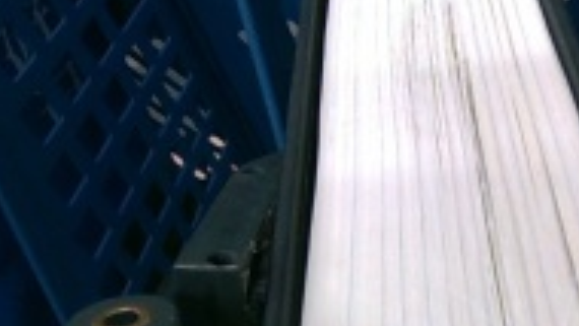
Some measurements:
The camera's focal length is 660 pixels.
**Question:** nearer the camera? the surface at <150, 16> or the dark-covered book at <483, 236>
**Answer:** dark-covered book at <483, 236>

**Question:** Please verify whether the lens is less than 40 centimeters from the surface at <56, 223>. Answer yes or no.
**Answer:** Yes.

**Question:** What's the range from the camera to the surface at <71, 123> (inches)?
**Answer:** 8.2

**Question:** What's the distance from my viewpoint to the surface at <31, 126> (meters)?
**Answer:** 0.199

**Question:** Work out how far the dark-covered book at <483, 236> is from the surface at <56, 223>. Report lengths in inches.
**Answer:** 5.9

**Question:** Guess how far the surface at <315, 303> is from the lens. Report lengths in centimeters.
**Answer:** 7.6

